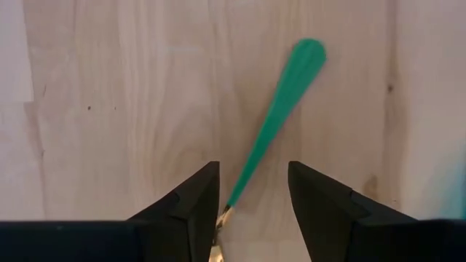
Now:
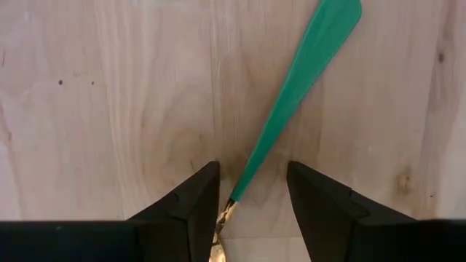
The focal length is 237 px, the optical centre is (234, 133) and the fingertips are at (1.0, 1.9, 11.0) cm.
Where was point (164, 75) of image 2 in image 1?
[174, 101]
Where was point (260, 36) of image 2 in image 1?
[249, 75]
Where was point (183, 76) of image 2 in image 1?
[189, 102]
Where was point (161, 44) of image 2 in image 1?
[172, 79]
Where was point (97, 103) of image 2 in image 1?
[118, 124]
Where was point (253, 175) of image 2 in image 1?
[247, 182]
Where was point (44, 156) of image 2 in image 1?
[69, 167]
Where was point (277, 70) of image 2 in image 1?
[263, 99]
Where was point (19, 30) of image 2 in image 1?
[61, 68]
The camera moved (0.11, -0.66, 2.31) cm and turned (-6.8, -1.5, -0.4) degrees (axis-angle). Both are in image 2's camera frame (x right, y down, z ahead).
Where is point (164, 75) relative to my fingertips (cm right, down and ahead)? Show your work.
In image 1: (174, 101)
Lens distortion: small
With the camera's turn undone = (174, 101) rotated by (6.8, 1.5, 0.4) degrees = (180, 72)
Parallax in x = 180 − 164 = 16 px
Pixels from centre = 180 − 234 = -54 px
Depth = (focal length × move right − pixels from centre × move ahead) / parallax = (237 × 0.11 − (-54) × 2.31) / 16 = (26.07 − (-124.74)) / 16 = 150.81 / 16 = 9.4 cm
Right of the camera = (x − centre x) × depth / focal length = (164 − 234) × 9.4 / 237 = -2.8 cm
Down from the camera = (y − centre y) × depth / focal length = (75 − 133) × 9.4 / 237 = -2.3 cm
From the fingertips = (right, down, depth) − fingertips = (-2.8, -2.3, 9.4) − (1.0, 1.9, 11.0) = (-3.8, -4.2, -1.6) cm
Would the fingertips close on that exact spot? no
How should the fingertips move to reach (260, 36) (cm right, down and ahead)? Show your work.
In image 1: (249, 75)
Lens distortion: small
With the camera's turn undone = (249, 75) rotated by (6.8, 1.5, 0.4) degrees = (256, 44)
Parallax in y = 44 − 36 = 8 px, too small to triangulate
Depth ≈ 9.6 cm
Right of the camera = (x − centre x) × depth / focal length = (260 − 234) × 9.6 / 237 = 1.1 cm
Down from the camera = (y − centre y) × depth / focal length = (36 − 133) × 9.6 / 237 = -3.9 cm
From the fingertips = (right, down, depth) − fingertips = (1.1, -3.9, 9.6) − (1.0, 1.9, 11.0) = (0.1, -5.8, -1.4) cm
Would the fingertips close on that exact spot? no
